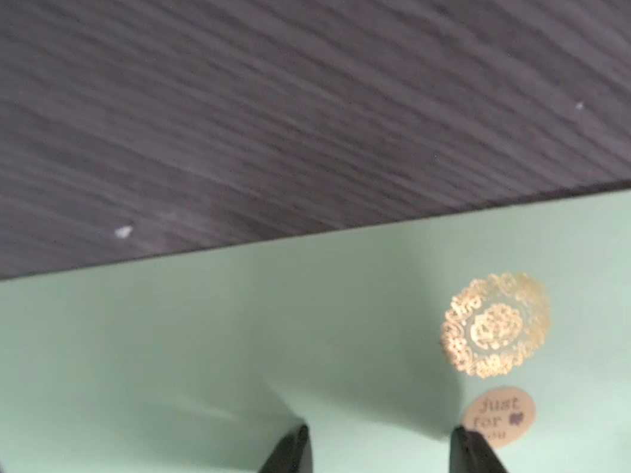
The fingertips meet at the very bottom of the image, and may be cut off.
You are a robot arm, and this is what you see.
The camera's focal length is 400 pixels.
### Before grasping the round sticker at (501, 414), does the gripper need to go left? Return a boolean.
false

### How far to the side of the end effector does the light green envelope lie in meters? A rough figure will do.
0.05 m left

